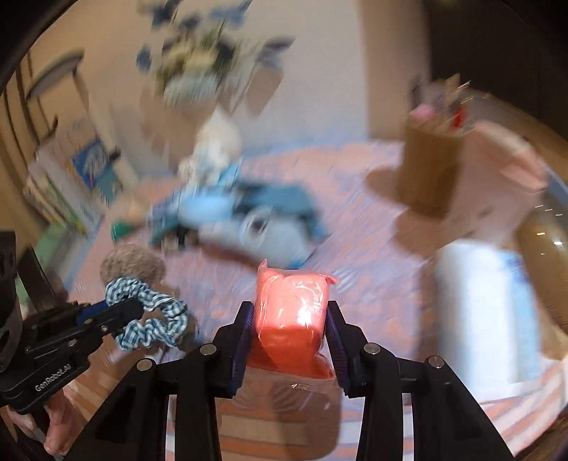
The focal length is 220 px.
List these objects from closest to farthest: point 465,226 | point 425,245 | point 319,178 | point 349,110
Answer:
point 465,226 → point 425,245 → point 319,178 → point 349,110

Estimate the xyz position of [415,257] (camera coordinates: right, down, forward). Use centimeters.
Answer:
(13.8, 0.7, 20.5)

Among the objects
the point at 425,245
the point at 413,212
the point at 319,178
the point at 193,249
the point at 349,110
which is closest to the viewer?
the point at 425,245

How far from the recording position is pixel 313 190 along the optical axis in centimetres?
30.7

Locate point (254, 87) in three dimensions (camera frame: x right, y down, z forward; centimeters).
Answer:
(-6.6, -33.4, 34.9)

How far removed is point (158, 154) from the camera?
0.473 metres

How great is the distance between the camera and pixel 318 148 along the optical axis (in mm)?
388

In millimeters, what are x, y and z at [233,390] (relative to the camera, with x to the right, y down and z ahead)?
(-19, 50, 66)

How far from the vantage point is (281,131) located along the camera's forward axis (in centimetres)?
42.9

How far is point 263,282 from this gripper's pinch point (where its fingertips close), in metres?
0.027

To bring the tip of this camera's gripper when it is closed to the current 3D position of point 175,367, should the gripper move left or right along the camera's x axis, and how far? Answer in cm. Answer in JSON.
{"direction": "left", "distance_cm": 4.4}

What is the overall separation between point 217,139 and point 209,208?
200 mm

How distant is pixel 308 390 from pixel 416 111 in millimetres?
292

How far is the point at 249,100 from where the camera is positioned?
1.228 ft

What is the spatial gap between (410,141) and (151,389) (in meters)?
0.284

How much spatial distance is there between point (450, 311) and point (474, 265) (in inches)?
1.81

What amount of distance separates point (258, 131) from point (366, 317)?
43.2 cm

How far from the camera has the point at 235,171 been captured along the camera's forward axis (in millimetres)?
349

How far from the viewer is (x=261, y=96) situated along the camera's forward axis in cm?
36.6

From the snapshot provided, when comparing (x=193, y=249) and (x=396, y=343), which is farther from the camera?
(x=193, y=249)

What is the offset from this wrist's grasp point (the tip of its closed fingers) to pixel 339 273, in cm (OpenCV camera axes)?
(5.3, -1.4, 8.6)

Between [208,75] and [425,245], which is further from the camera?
[208,75]

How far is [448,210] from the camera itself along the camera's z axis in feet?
0.723

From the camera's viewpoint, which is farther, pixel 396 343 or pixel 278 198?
pixel 278 198

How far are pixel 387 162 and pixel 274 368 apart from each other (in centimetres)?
35.3

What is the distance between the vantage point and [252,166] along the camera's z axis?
38.7cm

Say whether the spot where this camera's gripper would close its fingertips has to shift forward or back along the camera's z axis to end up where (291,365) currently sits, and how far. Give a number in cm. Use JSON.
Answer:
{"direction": "back", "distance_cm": 2.5}
